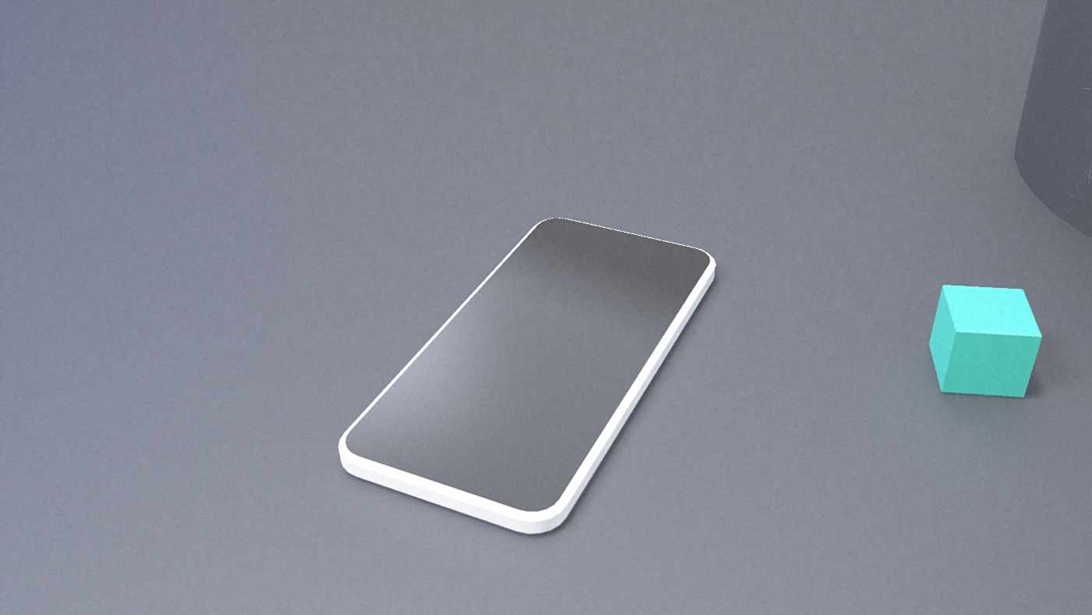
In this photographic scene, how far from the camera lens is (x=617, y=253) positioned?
43.2 cm

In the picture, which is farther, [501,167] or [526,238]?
[501,167]

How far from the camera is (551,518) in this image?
1.049 feet

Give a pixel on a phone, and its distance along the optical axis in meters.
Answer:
(532, 375), 0.370 meters

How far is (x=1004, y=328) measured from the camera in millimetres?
357

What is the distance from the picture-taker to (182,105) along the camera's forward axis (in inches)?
22.36

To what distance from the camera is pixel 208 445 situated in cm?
35.7

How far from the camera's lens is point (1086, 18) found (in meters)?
0.43

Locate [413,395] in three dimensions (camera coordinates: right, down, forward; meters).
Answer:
(-0.043, 0.029, 0.363)

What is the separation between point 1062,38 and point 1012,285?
0.351ft

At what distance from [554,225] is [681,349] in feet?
0.28

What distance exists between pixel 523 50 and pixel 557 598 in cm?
38.8

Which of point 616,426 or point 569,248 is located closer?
point 616,426

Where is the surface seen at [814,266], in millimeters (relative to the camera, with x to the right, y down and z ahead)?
(106, -16, 437)

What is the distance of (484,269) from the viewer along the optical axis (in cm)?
43.9

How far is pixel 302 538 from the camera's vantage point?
0.32m

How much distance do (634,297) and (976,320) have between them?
4.61 inches
